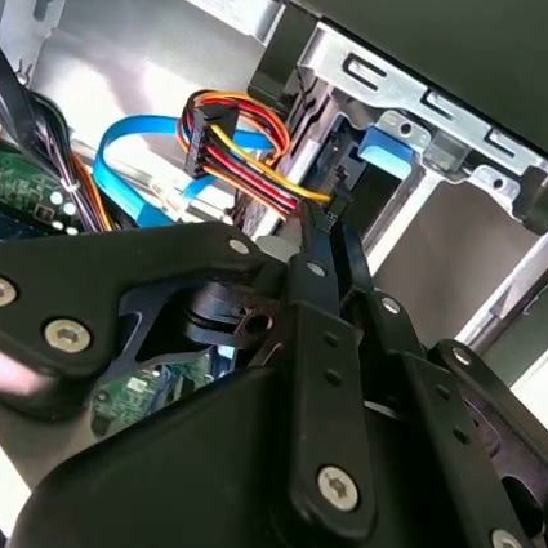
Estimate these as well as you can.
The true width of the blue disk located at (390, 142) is 1 centimetre.
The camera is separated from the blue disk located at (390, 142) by 16 centimetres.
